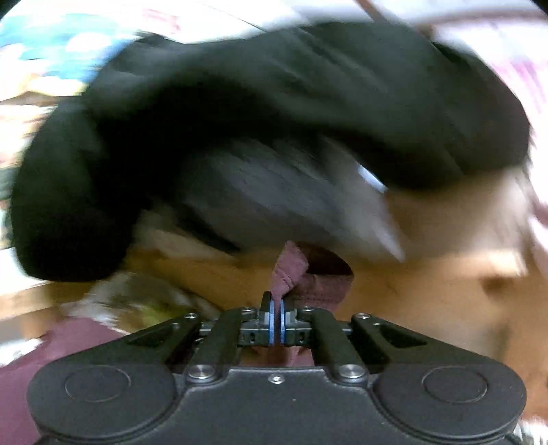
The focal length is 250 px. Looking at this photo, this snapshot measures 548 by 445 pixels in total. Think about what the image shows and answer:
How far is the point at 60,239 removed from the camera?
0.200 metres

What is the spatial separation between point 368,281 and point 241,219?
12.5 cm

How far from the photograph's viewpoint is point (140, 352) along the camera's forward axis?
0.060 metres

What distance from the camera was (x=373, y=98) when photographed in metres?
0.132

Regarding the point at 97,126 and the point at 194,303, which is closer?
the point at 97,126

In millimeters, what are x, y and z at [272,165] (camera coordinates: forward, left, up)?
(183, 3, 51)

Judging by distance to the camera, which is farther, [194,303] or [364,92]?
[194,303]

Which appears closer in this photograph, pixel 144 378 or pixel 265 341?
pixel 144 378

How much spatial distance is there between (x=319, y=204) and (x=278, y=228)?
41mm

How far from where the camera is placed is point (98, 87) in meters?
0.173

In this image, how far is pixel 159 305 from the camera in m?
0.321

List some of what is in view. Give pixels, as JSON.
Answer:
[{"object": "sleeve cuff", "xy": [291, 270]}]

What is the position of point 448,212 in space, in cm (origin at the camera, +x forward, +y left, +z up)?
(17.6, -14.1, 1.9)

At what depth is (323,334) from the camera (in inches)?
3.01

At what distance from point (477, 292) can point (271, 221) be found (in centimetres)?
18.7

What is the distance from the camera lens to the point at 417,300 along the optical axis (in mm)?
192

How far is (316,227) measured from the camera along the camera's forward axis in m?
0.190

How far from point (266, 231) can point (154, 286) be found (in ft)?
0.864
